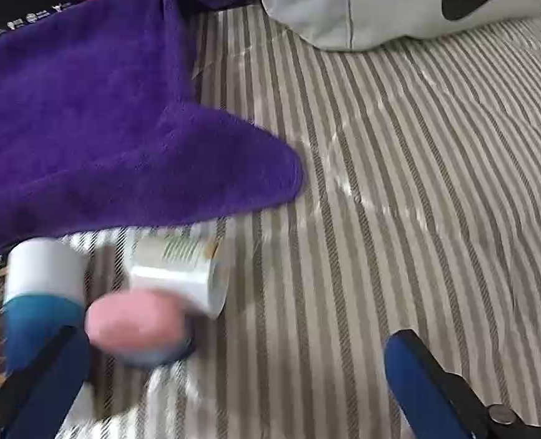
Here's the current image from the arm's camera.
Query: Is the point at 412,278 further away from the camera than the point at 128,11?
a) No
b) Yes
Result: a
Query: quick q: the point at 301,335 under 8 centimeters from the cam?
a) Yes
b) No
Result: b
Query: What is the depth value of the point at 218,178?
a) 9 centimeters
b) 5 centimeters
c) 16 centimeters
d) 30 centimeters
Result: c
Query: The point at 9,82 — depth?
a) 47 centimeters
b) 15 centimeters
c) 84 centimeters
d) 26 centimeters
Result: d
Query: What depth would a depth sensor at the camera report for the point at 74,119?
a) 12 centimeters
b) 22 centimeters
c) 6 centimeters
Result: b
Query: What's the camera's distance to the point at 533,292?
a) 14 centimeters
b) 24 centimeters
Result: a
